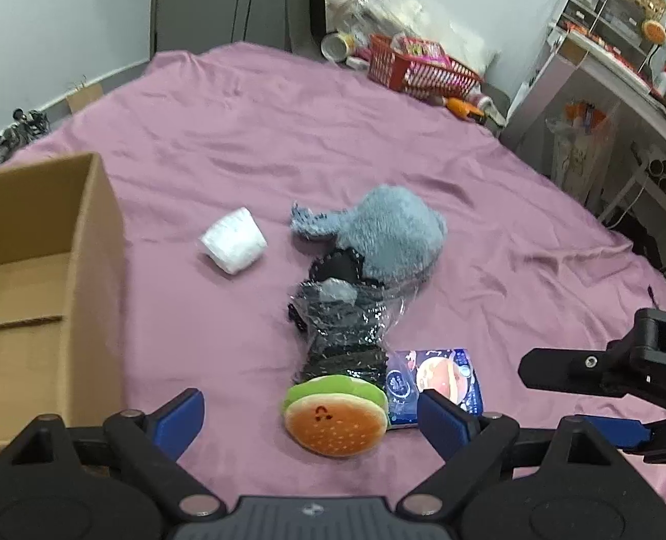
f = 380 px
Question: Estimate the distance between the camera and the rumpled mauve sheet at (367, 131). In cm, please.
Answer: About 45.3 centimetres

Question: Estimate the distance between the camera and the surface at (357, 392). In cm, please.
Answer: About 18.8 centimetres

Question: Estimate the distance between the camera and the surface at (214, 198). In cm, please.
Answer: About 32.8 centimetres

Question: Estimate the distance between the camera and the surface at (357, 300). In cm, please.
Answer: About 24.1 centimetres

Question: Estimate the distance between the camera and the surface at (279, 413). In cm, please.
Answer: About 22.0 centimetres

